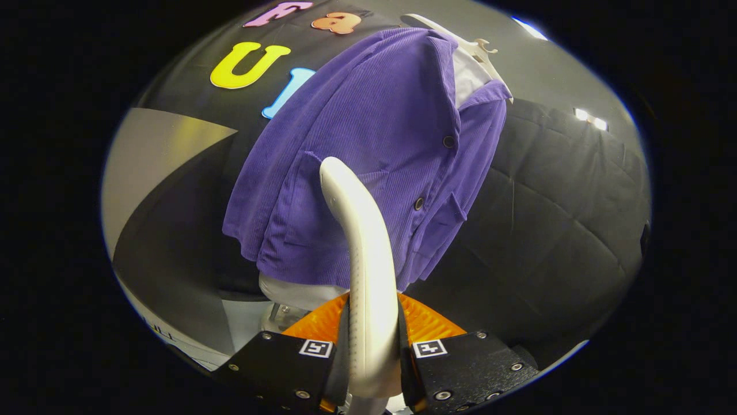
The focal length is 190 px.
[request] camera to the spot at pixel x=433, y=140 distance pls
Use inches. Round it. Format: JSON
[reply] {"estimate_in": 10}
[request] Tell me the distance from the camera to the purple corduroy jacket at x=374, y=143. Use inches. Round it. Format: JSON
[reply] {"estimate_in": 9}
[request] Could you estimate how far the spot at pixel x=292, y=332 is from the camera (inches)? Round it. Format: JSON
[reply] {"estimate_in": 3}
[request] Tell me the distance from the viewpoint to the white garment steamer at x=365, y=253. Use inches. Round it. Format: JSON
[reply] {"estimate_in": 5}
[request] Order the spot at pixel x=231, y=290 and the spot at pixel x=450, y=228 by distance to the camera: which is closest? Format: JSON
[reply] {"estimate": "spot at pixel x=450, y=228"}
